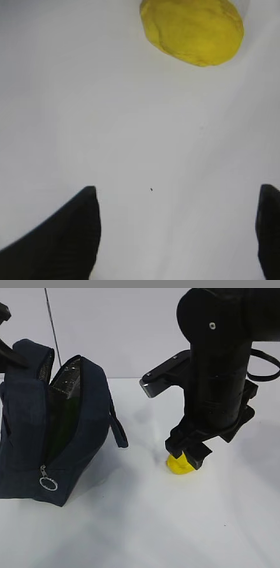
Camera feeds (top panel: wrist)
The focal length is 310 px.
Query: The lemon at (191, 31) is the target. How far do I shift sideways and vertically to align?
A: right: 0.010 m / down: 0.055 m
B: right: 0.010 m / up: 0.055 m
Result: B: right: 0.010 m / up: 0.055 m
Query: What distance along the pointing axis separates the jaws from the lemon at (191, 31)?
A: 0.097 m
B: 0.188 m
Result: A: 0.097 m
